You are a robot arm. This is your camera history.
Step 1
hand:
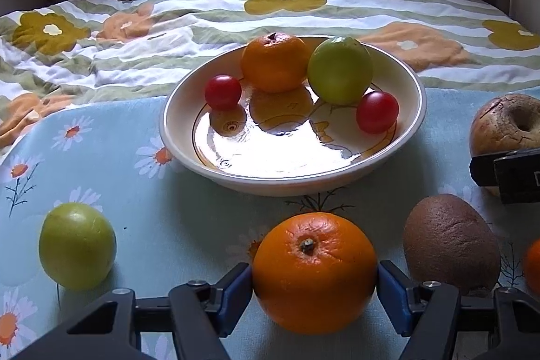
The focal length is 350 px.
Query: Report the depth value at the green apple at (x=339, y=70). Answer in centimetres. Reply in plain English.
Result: Along the camera's viewing axis, the green apple at (x=339, y=70) is 25.3 cm out.
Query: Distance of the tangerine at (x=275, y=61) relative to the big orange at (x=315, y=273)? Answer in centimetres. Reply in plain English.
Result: The straight-line distance between the big orange at (x=315, y=273) and the tangerine at (x=275, y=61) is 19.6 cm.
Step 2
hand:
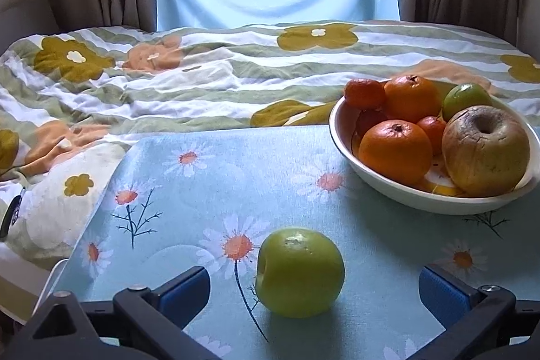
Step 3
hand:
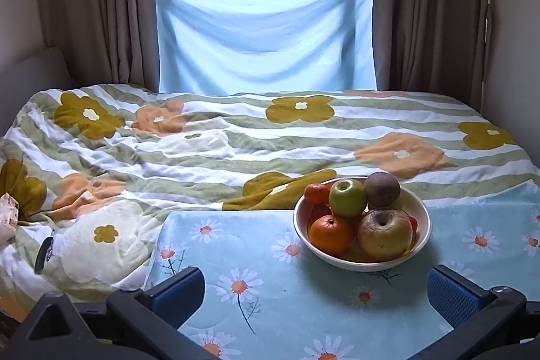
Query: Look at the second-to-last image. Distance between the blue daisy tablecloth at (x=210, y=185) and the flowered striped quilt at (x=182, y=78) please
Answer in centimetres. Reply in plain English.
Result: In the real scene, the blue daisy tablecloth at (x=210, y=185) and the flowered striped quilt at (x=182, y=78) are separated by 75.2 cm, point to point.
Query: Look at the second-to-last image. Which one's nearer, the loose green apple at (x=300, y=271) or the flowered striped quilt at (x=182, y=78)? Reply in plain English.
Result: When the loose green apple at (x=300, y=271) and the flowered striped quilt at (x=182, y=78) are compared by distance to the camera, the closer is the loose green apple.
